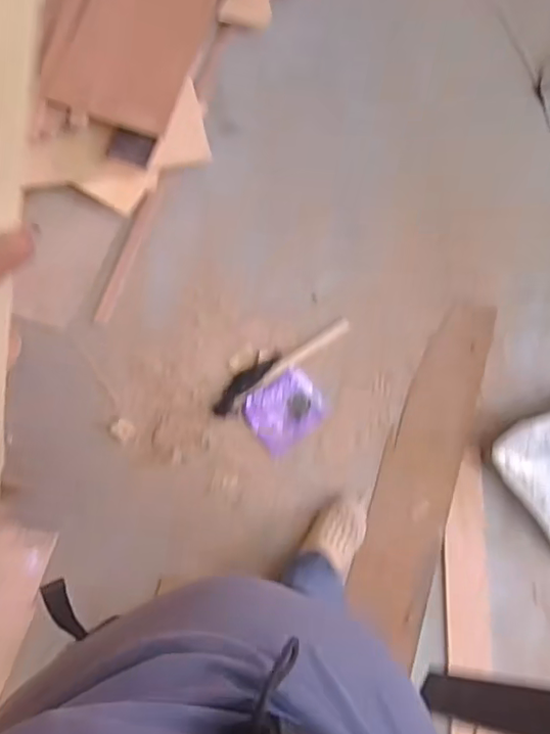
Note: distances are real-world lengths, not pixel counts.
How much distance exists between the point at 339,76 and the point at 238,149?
323 mm

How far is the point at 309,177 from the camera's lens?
1.532 m

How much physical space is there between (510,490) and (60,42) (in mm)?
1515

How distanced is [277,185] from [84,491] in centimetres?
92.7

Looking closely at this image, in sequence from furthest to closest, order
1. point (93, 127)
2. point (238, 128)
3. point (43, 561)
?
1. point (238, 128)
2. point (93, 127)
3. point (43, 561)

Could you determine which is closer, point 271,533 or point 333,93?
point 271,533

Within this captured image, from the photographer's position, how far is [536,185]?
1.480 metres

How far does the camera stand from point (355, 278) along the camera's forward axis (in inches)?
57.84

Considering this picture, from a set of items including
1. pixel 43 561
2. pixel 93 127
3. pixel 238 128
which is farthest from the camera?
pixel 238 128

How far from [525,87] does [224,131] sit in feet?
2.701

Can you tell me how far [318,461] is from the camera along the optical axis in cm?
138.2

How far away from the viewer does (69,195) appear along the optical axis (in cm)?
146.7

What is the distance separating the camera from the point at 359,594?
50.80 inches

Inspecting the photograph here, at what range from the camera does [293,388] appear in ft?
4.664

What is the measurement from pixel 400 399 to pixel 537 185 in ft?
2.137

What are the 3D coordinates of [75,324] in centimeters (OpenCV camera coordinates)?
(-49.9, -10.6, 145.7)

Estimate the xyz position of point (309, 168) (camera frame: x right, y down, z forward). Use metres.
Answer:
(0.090, -0.522, 1.533)

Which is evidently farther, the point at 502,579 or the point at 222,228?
the point at 222,228

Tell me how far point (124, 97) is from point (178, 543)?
1.086 meters

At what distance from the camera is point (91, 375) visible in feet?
4.692

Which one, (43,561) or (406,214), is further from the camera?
(406,214)

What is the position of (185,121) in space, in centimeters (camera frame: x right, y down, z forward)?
(-22.8, -62.5, 148.5)

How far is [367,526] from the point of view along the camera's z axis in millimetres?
1338
